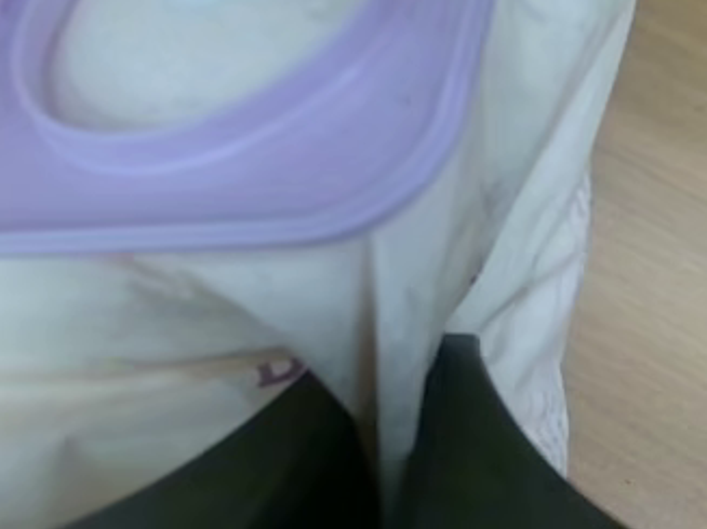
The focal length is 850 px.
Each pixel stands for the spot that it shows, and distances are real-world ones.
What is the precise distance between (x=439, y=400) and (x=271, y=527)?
0.113 feet

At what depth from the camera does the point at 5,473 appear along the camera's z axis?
0.413ft

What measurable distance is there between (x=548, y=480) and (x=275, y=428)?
0.107 ft

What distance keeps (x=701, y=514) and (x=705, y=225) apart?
6.2 centimetres

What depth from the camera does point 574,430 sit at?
0.526 ft

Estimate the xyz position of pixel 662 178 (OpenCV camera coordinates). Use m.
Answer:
(0.070, -0.019, 0.182)

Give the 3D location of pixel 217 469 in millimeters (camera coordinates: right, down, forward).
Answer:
(-13, 21, 89)

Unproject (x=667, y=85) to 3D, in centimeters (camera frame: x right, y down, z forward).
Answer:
(7.5, -4.3, 19.1)

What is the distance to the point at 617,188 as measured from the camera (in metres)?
0.181

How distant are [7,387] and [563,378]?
9.6 centimetres

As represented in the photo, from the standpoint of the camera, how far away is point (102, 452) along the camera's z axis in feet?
0.405

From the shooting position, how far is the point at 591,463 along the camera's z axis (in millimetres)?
158

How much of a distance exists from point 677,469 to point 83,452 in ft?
0.343

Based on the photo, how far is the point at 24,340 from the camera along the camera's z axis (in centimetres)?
12.3

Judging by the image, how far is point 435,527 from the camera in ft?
0.237

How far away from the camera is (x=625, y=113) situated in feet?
0.620

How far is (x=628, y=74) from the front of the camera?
0.634 feet
